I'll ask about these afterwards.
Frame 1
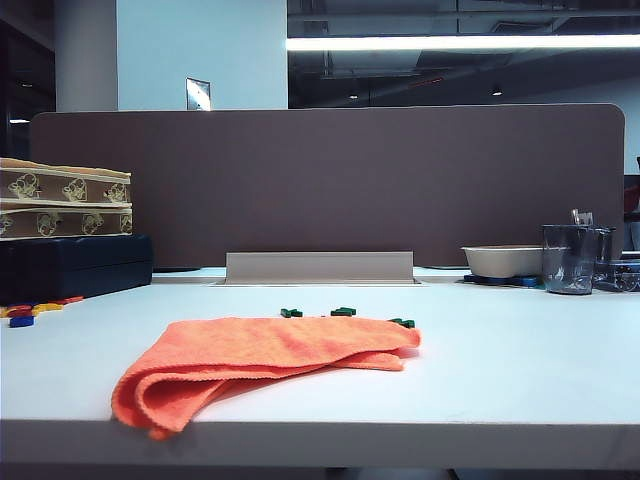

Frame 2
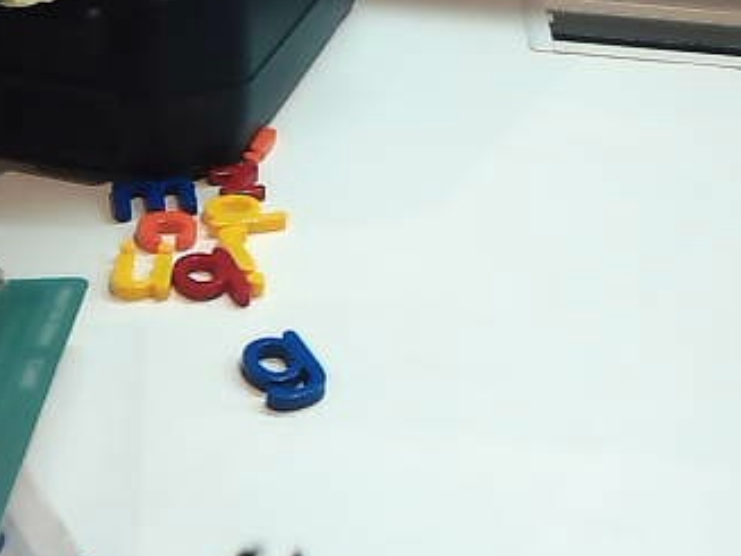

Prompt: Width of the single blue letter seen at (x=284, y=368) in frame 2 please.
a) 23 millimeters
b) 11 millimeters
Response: a) 23 millimeters

